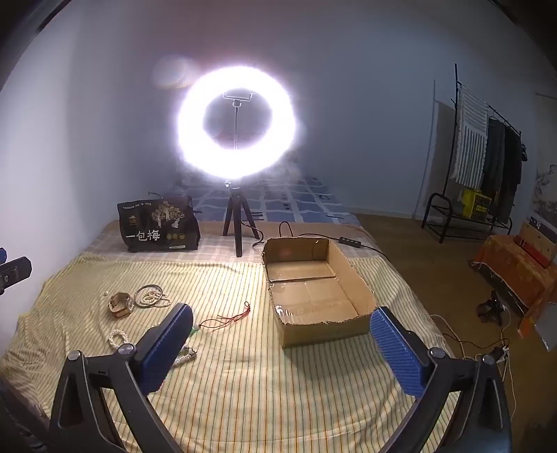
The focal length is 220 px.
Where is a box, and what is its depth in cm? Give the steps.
Location: (320, 298)
Opposite edges: (270, 295), (361, 278)
Apparent span = √((361 − 270)² + (295 − 278)²) = 93 px
Physical span ≈ 18.4 cm
Depth = focal length × physical span ÷ apparent span = 220 × 18.4 ÷ 93 = 43.5 cm
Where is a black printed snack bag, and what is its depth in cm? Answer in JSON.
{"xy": [151, 225], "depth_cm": 51.8}
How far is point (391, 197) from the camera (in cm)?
189.4
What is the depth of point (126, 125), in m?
0.639
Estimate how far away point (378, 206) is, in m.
1.942
